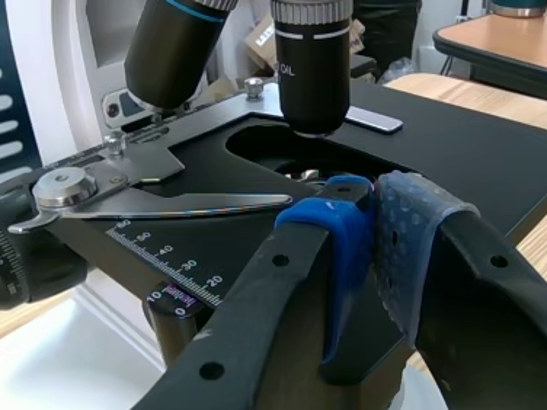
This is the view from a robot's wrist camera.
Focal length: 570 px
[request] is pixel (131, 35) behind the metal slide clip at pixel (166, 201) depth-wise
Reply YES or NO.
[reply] YES
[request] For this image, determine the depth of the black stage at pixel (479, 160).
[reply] I'd estimate 181 mm.
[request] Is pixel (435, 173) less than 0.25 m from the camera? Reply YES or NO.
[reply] YES
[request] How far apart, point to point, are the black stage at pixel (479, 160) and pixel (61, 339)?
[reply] Estimated: 219 mm.
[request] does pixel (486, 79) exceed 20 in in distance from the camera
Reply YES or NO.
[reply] YES
